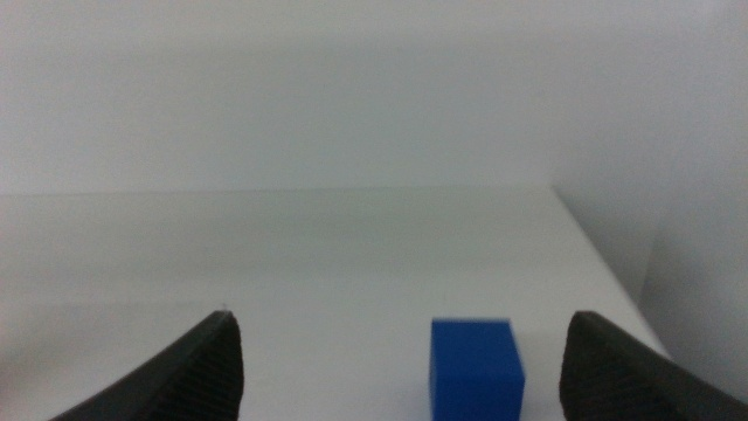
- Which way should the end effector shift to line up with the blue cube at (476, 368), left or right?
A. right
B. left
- A. right
